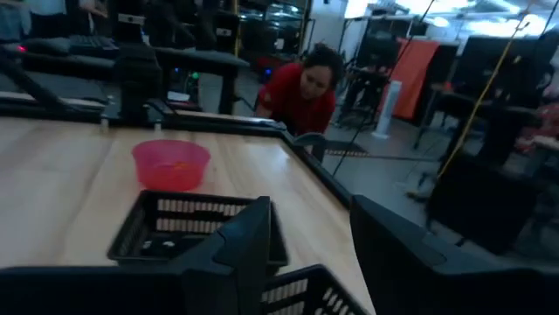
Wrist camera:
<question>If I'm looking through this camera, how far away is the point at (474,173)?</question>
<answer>2020 millimetres</answer>
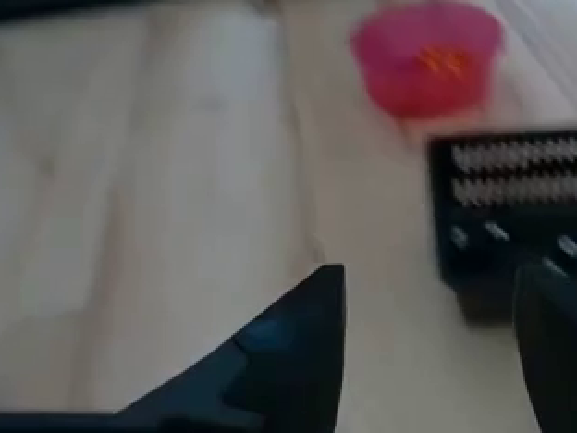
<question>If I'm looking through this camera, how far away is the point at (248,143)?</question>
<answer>457 millimetres</answer>
